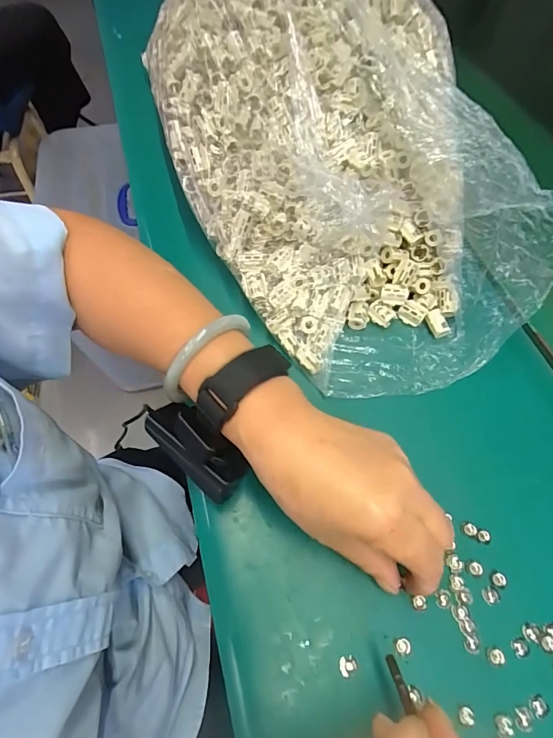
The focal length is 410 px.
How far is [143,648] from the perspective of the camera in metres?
0.335

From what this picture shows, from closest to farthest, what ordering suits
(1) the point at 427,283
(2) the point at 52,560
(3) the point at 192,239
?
(2) the point at 52,560
(1) the point at 427,283
(3) the point at 192,239

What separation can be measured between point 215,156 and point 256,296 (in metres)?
0.118

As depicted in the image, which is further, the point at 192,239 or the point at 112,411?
the point at 112,411

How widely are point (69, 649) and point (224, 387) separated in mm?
161

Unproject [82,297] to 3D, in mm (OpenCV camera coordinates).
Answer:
(-124, -46, 261)

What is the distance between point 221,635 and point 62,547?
0.106 m

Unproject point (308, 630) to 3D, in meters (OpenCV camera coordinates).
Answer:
(0.019, 0.156, 0.243)

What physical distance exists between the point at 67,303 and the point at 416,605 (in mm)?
287

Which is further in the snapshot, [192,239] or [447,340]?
[192,239]

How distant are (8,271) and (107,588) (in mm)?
197

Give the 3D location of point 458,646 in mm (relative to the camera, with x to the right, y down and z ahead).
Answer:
(108, 164, 242)

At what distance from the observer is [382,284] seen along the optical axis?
0.353 meters

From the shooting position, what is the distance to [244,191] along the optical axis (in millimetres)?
331

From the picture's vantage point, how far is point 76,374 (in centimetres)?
114.7

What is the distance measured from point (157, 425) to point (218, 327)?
7.3cm

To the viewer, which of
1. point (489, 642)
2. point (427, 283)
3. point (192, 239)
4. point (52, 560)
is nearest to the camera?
point (52, 560)

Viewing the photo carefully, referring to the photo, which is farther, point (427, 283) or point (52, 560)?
point (427, 283)

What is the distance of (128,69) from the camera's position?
25.18 inches

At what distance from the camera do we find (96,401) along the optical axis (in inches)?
46.65

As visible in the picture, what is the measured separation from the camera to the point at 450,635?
244mm

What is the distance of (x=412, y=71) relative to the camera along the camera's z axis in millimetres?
310

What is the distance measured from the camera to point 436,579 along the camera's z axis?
0.705ft
